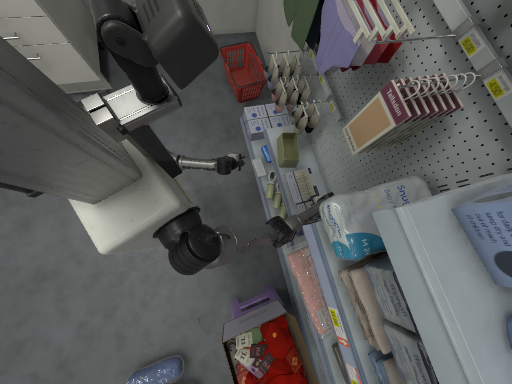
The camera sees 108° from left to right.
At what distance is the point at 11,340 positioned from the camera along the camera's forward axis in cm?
111.4

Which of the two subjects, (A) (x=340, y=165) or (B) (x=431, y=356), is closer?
(B) (x=431, y=356)

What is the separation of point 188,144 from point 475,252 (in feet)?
5.369

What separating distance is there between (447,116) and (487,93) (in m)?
0.083

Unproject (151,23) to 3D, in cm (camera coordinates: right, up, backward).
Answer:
(-11.7, 18.8, -20.6)

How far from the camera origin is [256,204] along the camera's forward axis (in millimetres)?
1502

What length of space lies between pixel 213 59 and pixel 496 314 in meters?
0.511

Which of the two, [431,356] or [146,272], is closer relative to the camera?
[431,356]

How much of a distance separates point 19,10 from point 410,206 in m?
1.902

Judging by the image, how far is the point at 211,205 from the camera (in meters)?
1.455

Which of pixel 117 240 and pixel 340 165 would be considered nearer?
pixel 117 240

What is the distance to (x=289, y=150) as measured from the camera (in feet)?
3.949

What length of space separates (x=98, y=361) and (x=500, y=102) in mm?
2073

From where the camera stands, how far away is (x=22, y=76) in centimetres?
18.4

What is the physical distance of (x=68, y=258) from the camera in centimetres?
125.2

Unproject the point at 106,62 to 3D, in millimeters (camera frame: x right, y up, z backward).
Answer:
(-1332, 1154, -1649)

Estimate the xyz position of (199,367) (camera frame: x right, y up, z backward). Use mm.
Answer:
(-365, -1133, -1194)

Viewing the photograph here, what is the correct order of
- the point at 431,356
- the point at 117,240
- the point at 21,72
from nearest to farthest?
the point at 21,72, the point at 431,356, the point at 117,240

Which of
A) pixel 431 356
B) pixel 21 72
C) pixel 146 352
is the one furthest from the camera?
pixel 146 352

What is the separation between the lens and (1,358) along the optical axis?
1089 millimetres

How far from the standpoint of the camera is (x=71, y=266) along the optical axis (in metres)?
1.243

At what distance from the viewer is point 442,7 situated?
44.5cm

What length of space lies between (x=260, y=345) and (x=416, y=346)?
0.630m
